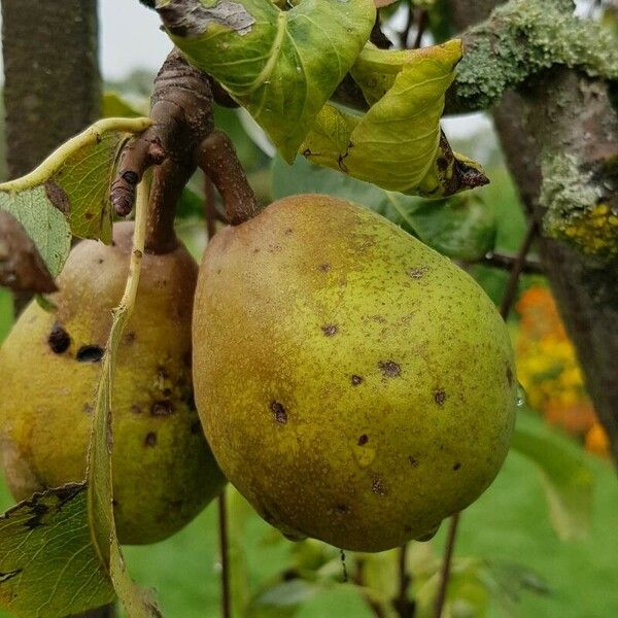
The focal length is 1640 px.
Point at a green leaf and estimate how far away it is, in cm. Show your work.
Pixel: (105, 440)
Endpoints: (127, 613), (142, 183)
Apparent span = √((142 − 127)² + (613 − 183)²) = 430 px
Physical span ≈ 9.8 cm
Depth = focal length × physical span ÷ apparent span = 1640 × 9.8 ÷ 430 = 37.4 cm
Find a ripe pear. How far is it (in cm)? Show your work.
Pixel: (347, 374)
Endpoints: (248, 222), (443, 516)
Apparent span = √((443 − 248)² + (516 − 222)²) = 353 px
Physical span ≈ 8.0 cm
Depth = focal length × physical span ÷ apparent span = 1640 × 8.0 ÷ 353 = 37.2 cm
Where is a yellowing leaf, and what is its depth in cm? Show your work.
Pixel: (397, 125)
Endpoints: (374, 182), (425, 48)
Apparent span = √((425 − 374)² + (182 − 48)²) = 143 px
Physical span ≈ 3.2 cm
Depth = focal length × physical span ÷ apparent span = 1640 × 3.2 ÷ 143 = 36.7 cm
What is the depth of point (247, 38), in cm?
34.1
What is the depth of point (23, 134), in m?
0.509
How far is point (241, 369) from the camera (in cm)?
37.4
